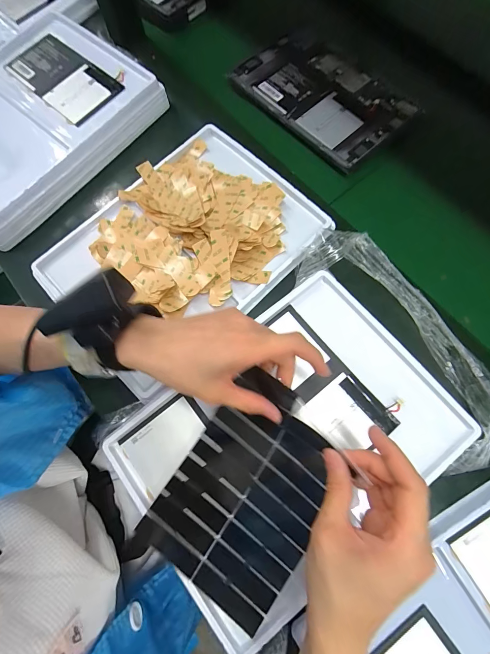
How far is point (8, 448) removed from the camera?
22.9cm

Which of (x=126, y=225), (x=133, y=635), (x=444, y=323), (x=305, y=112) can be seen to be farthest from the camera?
(x=305, y=112)

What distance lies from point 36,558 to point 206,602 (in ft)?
0.55

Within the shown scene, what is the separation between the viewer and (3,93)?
46.6 cm

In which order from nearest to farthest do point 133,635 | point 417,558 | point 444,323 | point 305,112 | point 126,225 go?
point 417,558
point 133,635
point 444,323
point 126,225
point 305,112

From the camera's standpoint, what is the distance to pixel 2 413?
23.7 cm

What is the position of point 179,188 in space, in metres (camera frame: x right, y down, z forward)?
(-0.088, -0.185, 0.418)

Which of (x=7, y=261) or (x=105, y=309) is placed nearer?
(x=105, y=309)

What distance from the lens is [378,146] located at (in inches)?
17.28

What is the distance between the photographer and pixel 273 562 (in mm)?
291

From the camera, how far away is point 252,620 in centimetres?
28.1

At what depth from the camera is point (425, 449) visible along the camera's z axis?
0.34 meters

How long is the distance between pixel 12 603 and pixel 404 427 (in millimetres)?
365

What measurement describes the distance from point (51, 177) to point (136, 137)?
135mm

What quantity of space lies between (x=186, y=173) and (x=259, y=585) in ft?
1.57

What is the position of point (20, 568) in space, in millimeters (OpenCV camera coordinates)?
(-143, 154, 198)

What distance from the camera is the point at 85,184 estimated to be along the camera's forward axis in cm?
44.9

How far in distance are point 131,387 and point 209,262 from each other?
0.17 meters

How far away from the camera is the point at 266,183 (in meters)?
0.40

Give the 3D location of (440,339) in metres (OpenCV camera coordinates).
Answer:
(0.225, 0.014, 0.358)

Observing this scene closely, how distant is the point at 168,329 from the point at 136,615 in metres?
0.26

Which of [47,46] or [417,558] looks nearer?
[417,558]

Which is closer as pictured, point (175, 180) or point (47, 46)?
point (175, 180)
